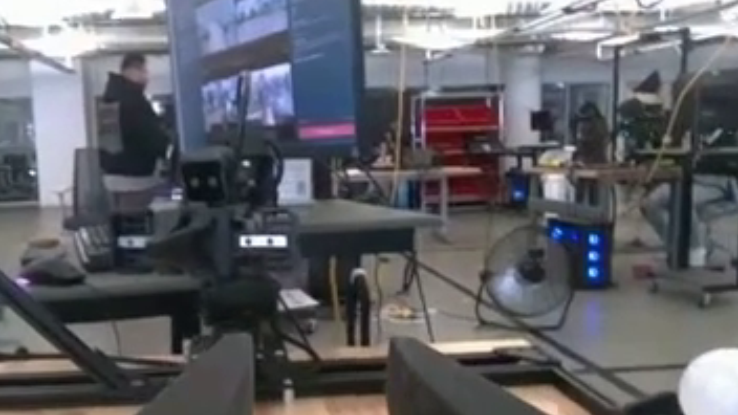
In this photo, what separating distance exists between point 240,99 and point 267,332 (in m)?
0.606

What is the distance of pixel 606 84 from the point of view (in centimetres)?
556.8

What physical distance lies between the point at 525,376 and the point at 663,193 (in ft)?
14.659

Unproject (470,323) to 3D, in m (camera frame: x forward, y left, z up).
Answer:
(3.853, -0.545, -0.645)

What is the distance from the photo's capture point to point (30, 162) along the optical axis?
447.1 centimetres

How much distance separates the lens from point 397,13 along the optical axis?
16.703 ft

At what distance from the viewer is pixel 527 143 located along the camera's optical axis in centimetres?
552.3

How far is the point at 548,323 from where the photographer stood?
4.059 meters

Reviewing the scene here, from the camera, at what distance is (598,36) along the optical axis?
5.532 m

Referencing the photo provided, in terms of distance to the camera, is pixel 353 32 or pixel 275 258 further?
pixel 353 32

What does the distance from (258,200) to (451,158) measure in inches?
192.50

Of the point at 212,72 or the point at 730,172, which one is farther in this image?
the point at 730,172

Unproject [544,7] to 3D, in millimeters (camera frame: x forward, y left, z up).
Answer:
(5424, -1271, 1486)

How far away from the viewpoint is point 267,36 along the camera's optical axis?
1170mm

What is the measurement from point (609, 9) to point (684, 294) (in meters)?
2.183

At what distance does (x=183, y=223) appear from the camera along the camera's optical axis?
58.6 cm

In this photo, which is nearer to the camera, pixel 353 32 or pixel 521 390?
pixel 521 390

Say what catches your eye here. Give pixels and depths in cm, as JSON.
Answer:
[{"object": "floor fan", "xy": [514, 275], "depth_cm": 425.9}, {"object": "large display", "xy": [261, 22], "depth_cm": 118.3}]
